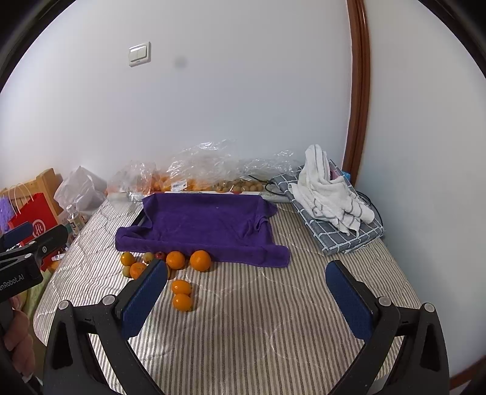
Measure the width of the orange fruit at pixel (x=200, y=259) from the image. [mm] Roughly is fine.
41 millimetres.
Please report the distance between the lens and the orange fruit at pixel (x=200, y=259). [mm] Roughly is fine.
338 millimetres.
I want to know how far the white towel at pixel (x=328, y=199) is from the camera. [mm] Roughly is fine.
432 millimetres.
